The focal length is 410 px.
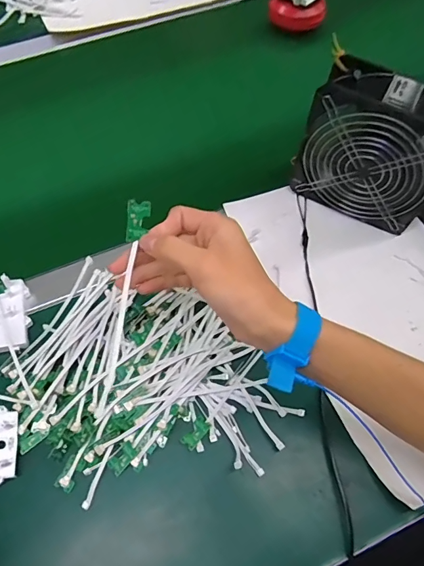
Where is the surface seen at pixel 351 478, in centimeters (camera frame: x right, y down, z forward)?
(13.4, 18.7, 37.7)

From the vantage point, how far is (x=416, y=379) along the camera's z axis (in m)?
0.301

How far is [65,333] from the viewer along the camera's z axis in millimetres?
439

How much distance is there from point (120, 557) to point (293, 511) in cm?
15.8

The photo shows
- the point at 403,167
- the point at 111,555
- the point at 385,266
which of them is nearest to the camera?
the point at 111,555

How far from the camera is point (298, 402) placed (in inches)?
15.69

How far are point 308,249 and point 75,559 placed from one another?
0.396 metres

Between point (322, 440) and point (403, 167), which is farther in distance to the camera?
point (403, 167)

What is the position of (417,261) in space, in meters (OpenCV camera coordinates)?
(0.243, -0.025, 0.491)

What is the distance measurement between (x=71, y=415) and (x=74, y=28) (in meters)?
0.634

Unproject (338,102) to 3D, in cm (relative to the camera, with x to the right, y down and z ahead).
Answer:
(12.2, -17.3, 41.7)

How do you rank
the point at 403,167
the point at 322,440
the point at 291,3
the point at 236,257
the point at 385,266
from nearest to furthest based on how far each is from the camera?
the point at 236,257 < the point at 322,440 < the point at 403,167 < the point at 385,266 < the point at 291,3

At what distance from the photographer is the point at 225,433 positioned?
38.4 centimetres

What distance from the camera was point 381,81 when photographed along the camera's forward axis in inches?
16.83

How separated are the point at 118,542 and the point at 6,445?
137 millimetres

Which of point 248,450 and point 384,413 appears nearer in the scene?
point 384,413

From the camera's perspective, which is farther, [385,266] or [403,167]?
[385,266]

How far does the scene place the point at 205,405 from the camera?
0.398 metres

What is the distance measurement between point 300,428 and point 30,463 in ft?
0.849

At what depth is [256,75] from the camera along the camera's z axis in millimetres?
1123

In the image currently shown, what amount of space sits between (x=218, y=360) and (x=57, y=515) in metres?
0.205

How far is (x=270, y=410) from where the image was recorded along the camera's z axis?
1.301 feet

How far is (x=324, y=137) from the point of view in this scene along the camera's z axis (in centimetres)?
44.7
